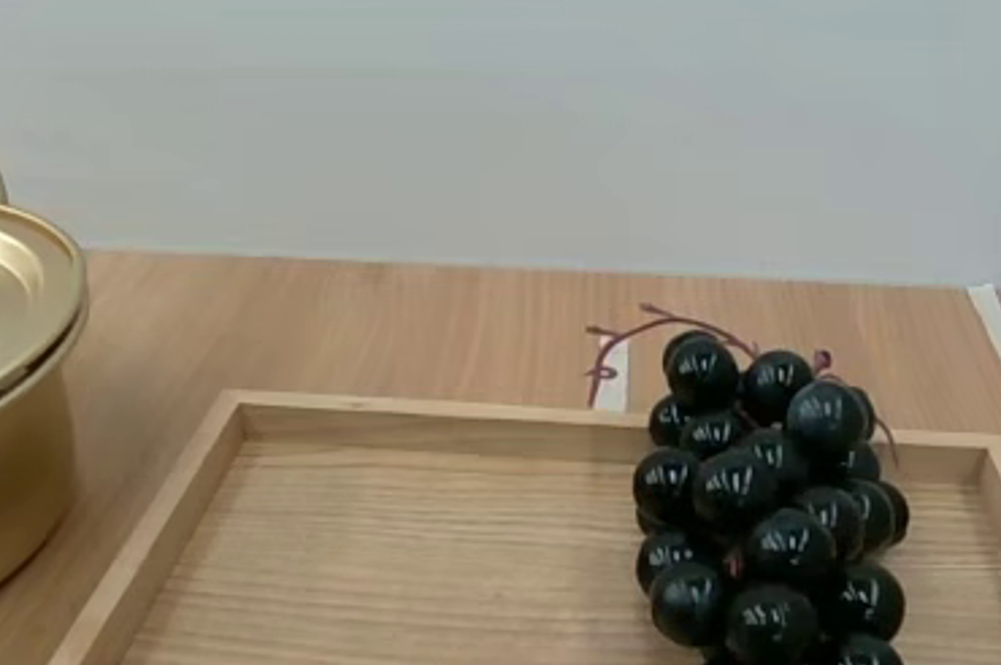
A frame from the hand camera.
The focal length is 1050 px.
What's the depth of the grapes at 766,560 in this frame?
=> ~24.0 cm
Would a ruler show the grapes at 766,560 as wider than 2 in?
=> no
